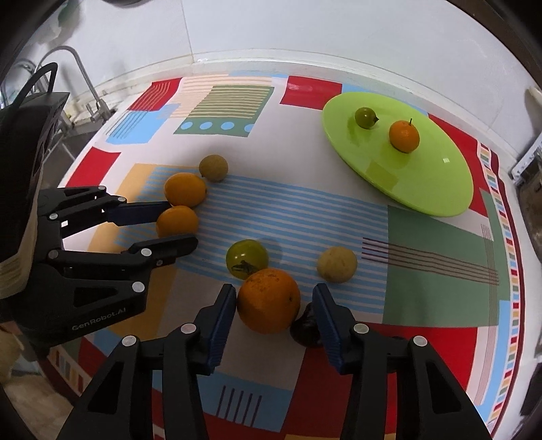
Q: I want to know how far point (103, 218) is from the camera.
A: About 12.1 cm from the camera.
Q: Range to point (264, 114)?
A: Around 23.6 cm.
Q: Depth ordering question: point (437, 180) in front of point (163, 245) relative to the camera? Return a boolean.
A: false
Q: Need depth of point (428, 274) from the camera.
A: Depth: 14.6 cm.
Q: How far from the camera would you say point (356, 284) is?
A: Roughly 14.6 cm.
